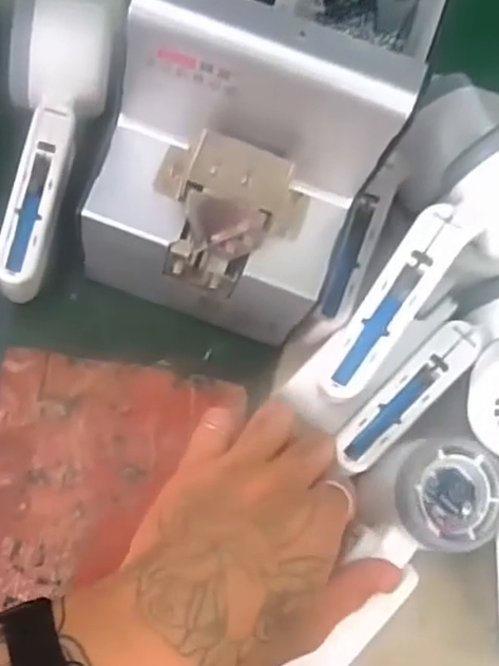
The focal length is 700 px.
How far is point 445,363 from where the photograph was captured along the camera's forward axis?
1.292 feet

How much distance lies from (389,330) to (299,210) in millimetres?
72

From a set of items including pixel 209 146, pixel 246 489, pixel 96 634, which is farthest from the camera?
pixel 209 146

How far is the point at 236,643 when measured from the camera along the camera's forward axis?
10.62 inches

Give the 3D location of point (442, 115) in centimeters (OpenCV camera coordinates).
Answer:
(9.7, -10.9, 42.3)

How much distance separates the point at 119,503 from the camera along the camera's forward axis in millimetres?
335

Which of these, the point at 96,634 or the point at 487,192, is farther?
the point at 487,192

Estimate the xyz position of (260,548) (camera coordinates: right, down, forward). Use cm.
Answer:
(0.5, 9.0, 28.5)

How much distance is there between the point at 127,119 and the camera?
14.04 inches

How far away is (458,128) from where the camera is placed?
1.382 ft

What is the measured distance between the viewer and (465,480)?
36.5 cm

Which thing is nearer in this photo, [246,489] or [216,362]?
[246,489]

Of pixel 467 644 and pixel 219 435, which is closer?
pixel 219 435

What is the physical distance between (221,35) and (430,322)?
0.598 ft

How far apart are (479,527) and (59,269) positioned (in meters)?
0.263

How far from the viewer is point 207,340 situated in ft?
1.353

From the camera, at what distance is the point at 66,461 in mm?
336

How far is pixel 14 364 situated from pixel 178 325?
0.103 m

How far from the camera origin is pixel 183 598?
26.9 cm

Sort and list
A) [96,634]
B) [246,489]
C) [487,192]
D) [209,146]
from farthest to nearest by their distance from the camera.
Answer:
[487,192]
[209,146]
[246,489]
[96,634]

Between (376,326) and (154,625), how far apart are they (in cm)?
18.1

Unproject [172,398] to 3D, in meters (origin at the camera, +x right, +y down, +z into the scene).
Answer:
(-0.040, 0.035, 0.358)

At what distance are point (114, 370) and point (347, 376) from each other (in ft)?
0.384
